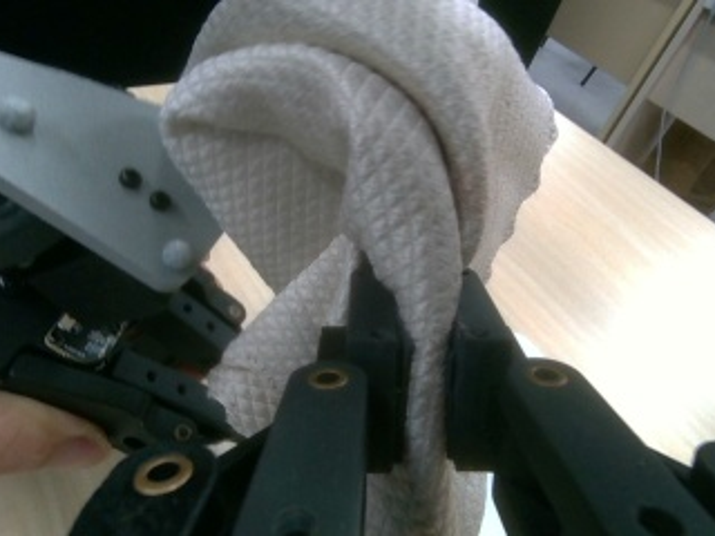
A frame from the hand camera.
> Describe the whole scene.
A pale, waffle-textured cloth is pinched between the black jaws of a gripper in the foreground. On the left there is another black mechanism with a grey plate, and part of a person's hand shows at the edge. Behind them is a light wood surface with a bright glare on the right, and some furniture and a cable are in the background.
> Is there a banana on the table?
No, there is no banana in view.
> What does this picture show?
A black gripper is holding a bunched, pale textured cloth above a light wooden table.
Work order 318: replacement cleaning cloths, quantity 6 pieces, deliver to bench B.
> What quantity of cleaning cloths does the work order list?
The work order lists 6 pieces.
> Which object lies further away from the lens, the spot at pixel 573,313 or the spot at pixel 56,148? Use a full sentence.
Out of the spot at pixel 573,313 and the spot at pixel 56,148, the one further from the camera is the spot at pixel 573,313.
